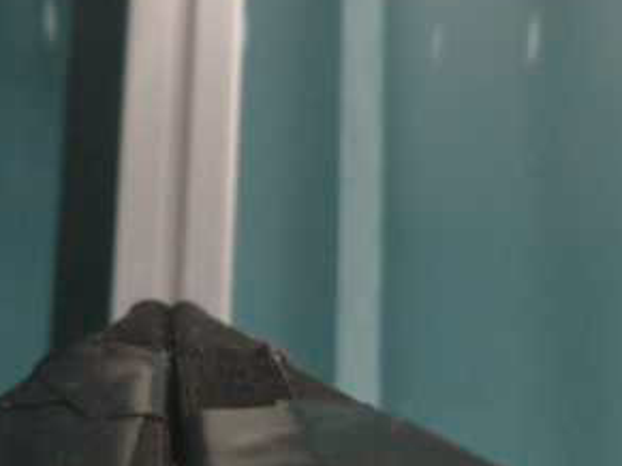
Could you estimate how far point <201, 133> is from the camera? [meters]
0.383
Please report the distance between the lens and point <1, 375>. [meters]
0.393
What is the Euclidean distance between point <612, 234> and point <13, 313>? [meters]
0.181
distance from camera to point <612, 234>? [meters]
0.419
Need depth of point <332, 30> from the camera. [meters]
0.431
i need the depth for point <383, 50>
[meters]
0.431
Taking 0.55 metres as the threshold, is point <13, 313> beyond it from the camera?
no
